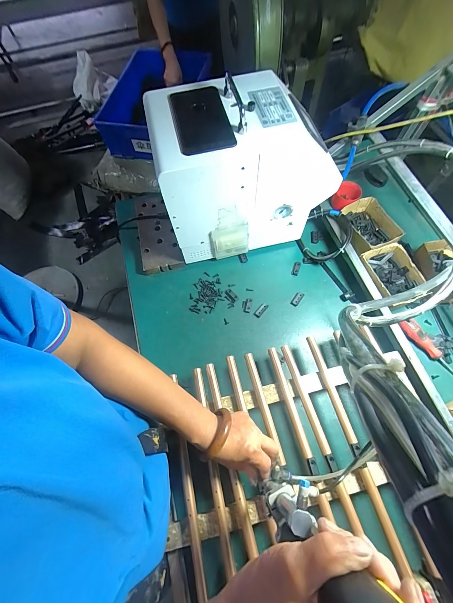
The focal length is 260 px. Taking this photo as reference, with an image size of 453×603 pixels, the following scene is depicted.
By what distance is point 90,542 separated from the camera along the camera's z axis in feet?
0.698

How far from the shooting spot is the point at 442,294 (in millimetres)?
395

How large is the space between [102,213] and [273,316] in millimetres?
1765

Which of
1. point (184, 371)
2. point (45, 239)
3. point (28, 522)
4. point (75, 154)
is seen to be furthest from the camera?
point (75, 154)

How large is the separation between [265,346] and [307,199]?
32.6 centimetres

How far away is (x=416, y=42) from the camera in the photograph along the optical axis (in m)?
0.897

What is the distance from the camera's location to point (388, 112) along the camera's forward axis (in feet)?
2.018

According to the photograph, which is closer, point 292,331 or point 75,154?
point 292,331

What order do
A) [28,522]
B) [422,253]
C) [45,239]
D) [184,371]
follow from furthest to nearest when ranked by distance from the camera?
[45,239], [422,253], [184,371], [28,522]

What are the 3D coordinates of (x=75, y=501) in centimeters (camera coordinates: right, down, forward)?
(-11.6, 15.4, 20.2)

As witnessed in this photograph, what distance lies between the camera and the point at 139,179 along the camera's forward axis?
1.145 meters

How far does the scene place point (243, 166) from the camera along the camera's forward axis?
1.437 ft

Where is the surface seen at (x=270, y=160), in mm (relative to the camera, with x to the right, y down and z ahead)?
(74, -238, 444)

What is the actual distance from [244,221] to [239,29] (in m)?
0.712

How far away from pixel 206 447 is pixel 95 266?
1653mm

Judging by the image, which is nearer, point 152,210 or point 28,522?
point 28,522

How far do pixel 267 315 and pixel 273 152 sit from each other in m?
0.332

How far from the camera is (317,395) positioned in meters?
0.538

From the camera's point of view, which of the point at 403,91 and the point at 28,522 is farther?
the point at 403,91

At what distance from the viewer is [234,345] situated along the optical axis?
58.7 centimetres

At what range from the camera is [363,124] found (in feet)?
2.068

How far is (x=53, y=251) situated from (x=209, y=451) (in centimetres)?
195.8

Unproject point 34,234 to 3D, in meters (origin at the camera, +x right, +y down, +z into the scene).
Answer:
(-1.387, -0.487, 1.900)
